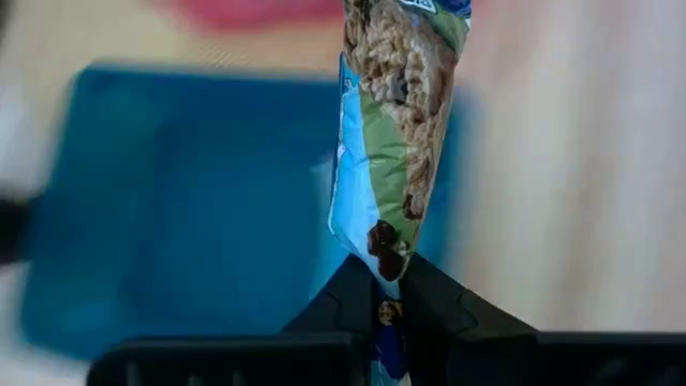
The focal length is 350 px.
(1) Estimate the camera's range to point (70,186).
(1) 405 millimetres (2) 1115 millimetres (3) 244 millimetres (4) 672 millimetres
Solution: (3)
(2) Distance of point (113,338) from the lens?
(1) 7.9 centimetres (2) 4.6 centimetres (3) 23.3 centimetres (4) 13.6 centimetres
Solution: (3)
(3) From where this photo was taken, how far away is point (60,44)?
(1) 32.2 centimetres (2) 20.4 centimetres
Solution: (1)
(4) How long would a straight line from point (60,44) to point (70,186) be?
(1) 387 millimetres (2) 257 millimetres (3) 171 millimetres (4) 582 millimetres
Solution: (3)
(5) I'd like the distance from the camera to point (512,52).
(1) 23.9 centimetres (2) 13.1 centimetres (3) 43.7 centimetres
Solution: (1)
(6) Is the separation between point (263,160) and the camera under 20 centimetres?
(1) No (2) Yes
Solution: (1)
